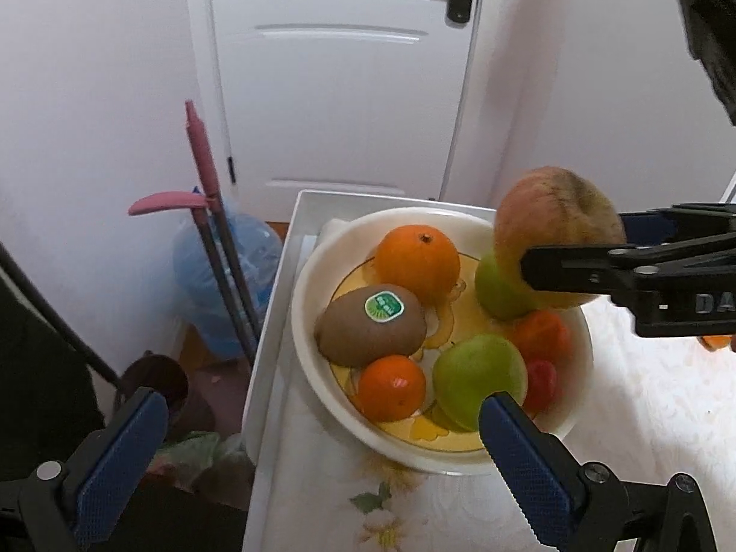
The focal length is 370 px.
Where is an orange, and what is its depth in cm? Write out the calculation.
Location: (419, 258)
Edge pixels: (382, 241), (457, 281)
Span in the image = √((457 - 382)² + (281 - 241)²) = 85 px
Actual span ≈ 5.6 cm
Distance from the camera = focal length · actual span / span in the image = 370 · 5.6 / 85 = 24.4 cm
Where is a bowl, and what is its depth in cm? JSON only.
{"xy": [332, 269], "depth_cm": 24.9}
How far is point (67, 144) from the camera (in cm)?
51.0
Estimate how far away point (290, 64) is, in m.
0.949
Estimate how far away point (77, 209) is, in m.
0.575
